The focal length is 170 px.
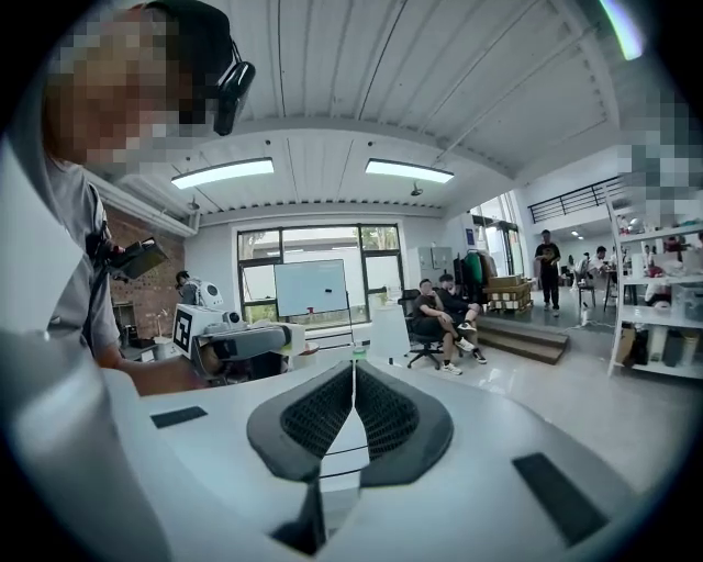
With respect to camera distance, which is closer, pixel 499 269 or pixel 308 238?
pixel 308 238

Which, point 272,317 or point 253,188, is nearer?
point 253,188

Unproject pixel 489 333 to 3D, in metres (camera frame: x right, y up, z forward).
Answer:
(2.481, -0.950, 2.457)

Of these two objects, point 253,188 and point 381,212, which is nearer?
point 253,188

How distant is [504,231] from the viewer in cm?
413.1

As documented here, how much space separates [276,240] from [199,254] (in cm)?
162.8

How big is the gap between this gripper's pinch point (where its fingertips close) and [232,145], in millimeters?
2334

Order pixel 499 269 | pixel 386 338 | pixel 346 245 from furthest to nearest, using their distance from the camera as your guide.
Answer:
pixel 499 269 > pixel 346 245 > pixel 386 338

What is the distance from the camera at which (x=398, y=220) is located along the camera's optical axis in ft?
11.78

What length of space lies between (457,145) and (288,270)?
10.085 feet

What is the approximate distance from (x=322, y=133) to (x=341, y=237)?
7.631 feet

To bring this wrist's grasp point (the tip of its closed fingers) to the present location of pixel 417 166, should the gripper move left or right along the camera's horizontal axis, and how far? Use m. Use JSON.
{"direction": "right", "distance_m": 0.765}

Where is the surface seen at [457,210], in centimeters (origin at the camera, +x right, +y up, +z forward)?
(237.3, 160.8, 325.0)

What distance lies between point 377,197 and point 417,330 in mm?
2531

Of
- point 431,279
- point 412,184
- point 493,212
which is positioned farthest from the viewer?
point 493,212

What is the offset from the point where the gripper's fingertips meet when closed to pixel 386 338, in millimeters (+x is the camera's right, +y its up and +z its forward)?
(128, -157, 473)

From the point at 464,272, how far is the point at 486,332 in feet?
4.58

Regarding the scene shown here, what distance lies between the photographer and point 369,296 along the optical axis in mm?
3637

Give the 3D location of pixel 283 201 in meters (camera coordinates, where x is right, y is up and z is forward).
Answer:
(-1.275, 1.477, 2.787)

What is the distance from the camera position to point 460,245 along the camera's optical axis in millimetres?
3878

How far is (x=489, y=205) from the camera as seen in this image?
458.4 cm

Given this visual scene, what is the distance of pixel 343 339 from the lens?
10.369 feet

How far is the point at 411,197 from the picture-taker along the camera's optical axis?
3.09m

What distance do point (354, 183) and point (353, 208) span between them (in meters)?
0.68

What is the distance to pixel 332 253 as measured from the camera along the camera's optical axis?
347.8 centimetres

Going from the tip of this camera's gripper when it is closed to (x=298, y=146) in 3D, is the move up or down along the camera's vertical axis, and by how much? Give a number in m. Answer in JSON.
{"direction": "up", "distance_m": 1.606}

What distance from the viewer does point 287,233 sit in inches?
128.54
